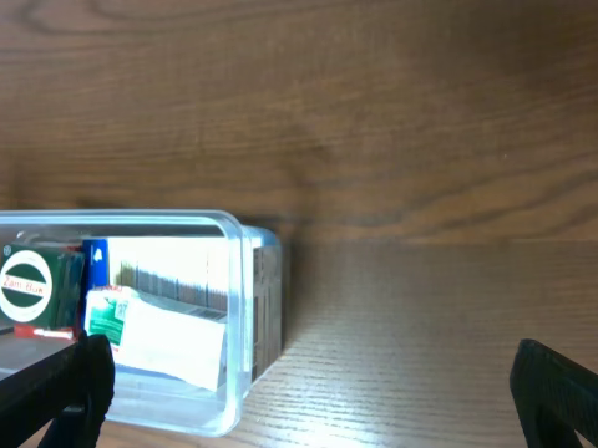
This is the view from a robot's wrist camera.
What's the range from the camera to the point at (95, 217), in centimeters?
Roughly 27.6 centimeters from the viewpoint.
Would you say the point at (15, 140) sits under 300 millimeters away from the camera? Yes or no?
no
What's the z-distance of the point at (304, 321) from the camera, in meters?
Approximately 0.320 meters.
